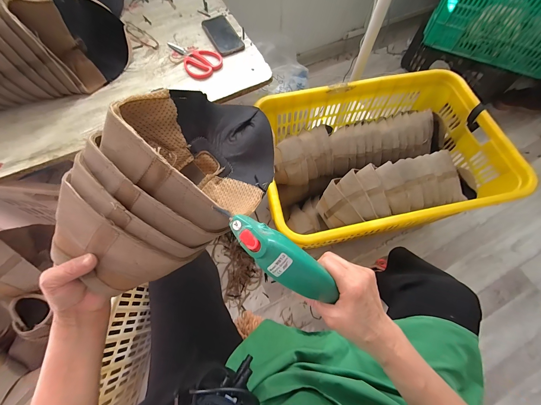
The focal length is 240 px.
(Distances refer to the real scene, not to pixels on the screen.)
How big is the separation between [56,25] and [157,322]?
659 millimetres

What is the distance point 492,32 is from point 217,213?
4.715ft

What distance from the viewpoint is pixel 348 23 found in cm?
143.2

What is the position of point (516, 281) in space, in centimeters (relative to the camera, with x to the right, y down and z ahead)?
(96.4, 30.9, 92.5)

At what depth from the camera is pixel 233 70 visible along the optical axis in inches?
24.69

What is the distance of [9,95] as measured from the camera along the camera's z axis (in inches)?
21.62

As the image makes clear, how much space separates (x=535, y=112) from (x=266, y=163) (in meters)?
1.686

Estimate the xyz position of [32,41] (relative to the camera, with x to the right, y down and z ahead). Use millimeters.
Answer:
(-492, -333, 488)

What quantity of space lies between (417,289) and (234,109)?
1.701 feet

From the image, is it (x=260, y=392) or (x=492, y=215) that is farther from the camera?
(x=492, y=215)

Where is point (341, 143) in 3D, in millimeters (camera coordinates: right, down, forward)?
(250, -209, 831)

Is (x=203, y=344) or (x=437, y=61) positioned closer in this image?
(x=203, y=344)

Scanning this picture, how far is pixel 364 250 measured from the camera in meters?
0.971

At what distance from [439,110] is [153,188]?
1091mm

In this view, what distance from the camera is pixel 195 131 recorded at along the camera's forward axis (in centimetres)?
32.8

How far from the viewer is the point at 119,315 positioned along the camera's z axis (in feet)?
1.981

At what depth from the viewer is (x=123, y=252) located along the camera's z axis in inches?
10.05

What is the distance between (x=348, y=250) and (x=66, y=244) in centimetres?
91.2

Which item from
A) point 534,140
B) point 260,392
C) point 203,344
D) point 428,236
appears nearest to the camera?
point 260,392

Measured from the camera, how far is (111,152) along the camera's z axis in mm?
234

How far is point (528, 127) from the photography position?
1.304m

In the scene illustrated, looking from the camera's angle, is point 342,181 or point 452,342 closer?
point 452,342

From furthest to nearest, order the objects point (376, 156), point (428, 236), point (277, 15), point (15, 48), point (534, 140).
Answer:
point (534, 140) > point (277, 15) > point (428, 236) > point (376, 156) > point (15, 48)
